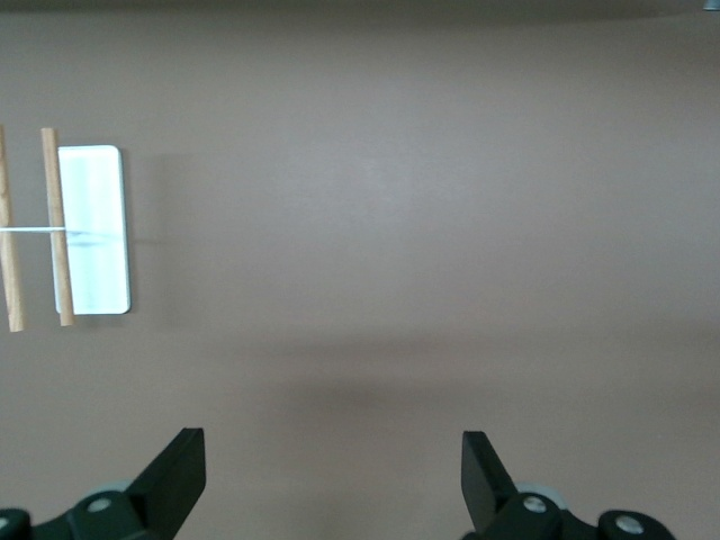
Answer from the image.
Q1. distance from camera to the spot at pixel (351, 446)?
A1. 64.2 cm

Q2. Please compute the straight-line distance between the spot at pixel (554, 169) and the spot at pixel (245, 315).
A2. 47.9 cm

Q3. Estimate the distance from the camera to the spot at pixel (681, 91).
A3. 58.1 cm

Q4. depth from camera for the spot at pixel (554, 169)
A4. 59.6 cm

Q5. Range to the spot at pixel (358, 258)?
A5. 61.7 cm

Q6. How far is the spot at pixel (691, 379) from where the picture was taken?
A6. 61.5 cm

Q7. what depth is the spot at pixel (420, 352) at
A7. 62.6 cm

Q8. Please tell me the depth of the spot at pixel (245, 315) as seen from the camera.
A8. 63.0 cm

